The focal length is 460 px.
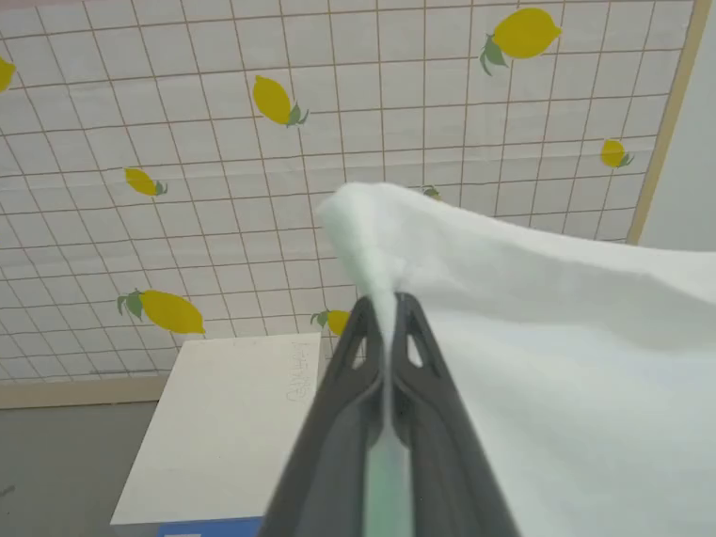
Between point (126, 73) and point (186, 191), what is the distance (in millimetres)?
148

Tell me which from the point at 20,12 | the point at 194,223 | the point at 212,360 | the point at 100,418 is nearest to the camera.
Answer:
the point at 20,12

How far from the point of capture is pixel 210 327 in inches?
28.94

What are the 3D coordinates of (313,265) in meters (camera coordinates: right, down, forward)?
(-0.064, -0.005, 0.674)

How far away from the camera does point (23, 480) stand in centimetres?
73.9

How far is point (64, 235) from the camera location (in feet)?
2.069

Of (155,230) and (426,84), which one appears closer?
(426,84)

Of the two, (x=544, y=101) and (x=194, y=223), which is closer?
(x=544, y=101)

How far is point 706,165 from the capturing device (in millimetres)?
786

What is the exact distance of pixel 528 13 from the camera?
19.56 inches

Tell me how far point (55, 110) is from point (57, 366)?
1.486 ft

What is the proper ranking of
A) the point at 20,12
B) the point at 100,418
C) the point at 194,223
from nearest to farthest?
the point at 20,12, the point at 194,223, the point at 100,418

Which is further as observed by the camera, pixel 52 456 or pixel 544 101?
pixel 52 456

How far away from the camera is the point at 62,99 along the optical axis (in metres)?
0.529

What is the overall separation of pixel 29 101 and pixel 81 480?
57.4cm

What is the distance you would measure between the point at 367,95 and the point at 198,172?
0.757 feet

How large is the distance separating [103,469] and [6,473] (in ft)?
0.560

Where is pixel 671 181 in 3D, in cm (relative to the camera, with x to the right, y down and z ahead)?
(55.4, -15.4, 79.8)

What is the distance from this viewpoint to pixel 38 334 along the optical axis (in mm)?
733

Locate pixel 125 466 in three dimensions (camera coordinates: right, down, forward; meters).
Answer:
(-0.377, 0.322, 0.743)

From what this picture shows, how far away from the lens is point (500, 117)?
0.559 m

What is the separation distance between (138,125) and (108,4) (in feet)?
0.417

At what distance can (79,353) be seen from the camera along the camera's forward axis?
2.498ft
